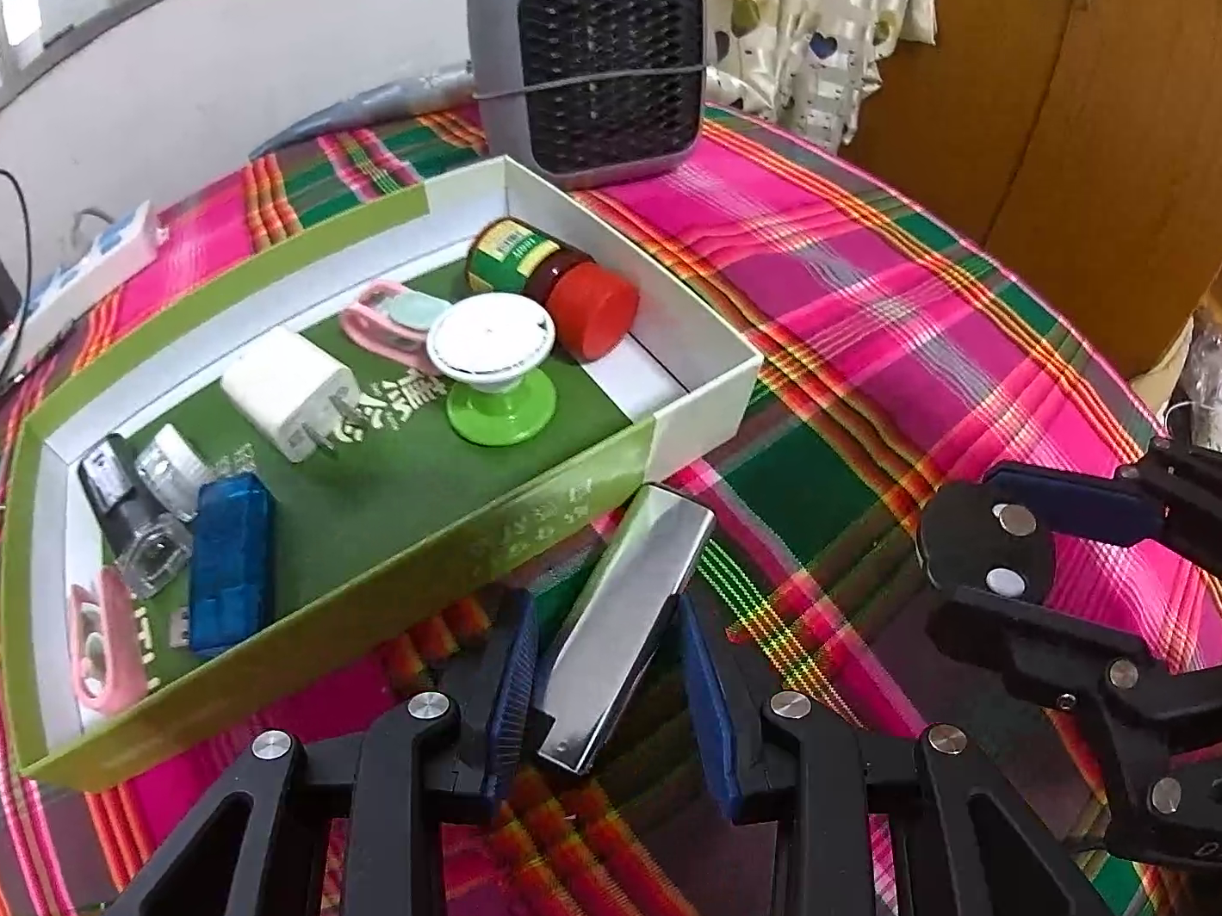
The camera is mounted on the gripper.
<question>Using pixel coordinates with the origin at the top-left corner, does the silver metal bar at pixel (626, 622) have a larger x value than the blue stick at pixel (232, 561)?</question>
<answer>yes</answer>
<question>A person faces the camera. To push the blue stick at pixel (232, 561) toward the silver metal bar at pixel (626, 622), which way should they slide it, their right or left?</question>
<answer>left</answer>
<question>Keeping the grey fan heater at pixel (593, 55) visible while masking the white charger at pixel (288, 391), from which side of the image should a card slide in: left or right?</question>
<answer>left</answer>
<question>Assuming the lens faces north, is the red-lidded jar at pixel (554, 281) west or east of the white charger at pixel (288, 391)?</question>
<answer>east</answer>
